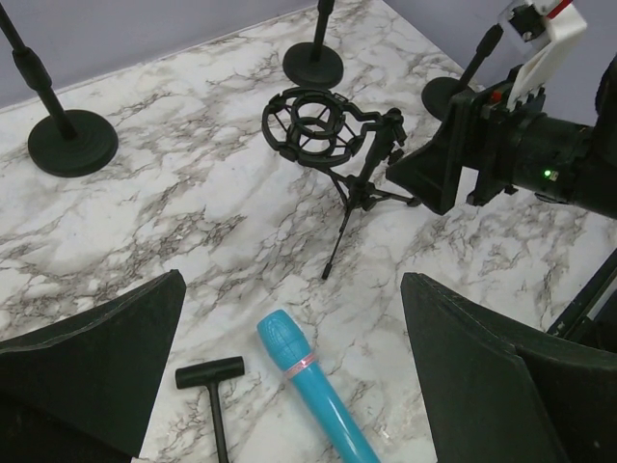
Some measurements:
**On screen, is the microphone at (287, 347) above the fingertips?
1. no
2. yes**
1

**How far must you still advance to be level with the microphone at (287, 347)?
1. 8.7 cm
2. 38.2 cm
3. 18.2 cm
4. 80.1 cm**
1

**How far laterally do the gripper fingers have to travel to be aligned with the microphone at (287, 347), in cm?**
Left: 1.9 cm.

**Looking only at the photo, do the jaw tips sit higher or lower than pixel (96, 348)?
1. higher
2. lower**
1

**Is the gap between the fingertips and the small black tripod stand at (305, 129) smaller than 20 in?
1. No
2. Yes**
2

